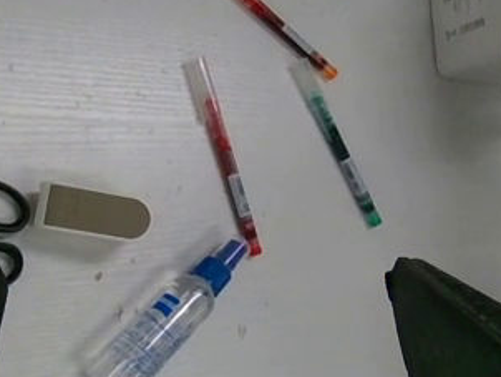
Query: In a NumPy image array indexed as img[row, col] with row 0 at the top, is the row index of the blue-capped bottle located at x=158, y=323 larger than that of the beige block located at x=95, y=211? Return JSON.
Result: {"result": "yes"}
Query: Sweeping upward from the bottom border of the picture, would the blue-capped bottle located at x=158, y=323 be reached before the beige block located at x=95, y=211? Return JSON.
Result: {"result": "yes"}
Query: To shove the beige block located at x=95, y=211 toward the middle of the image, which side of it do you press on, right or left? Return JSON.
Result: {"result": "left"}
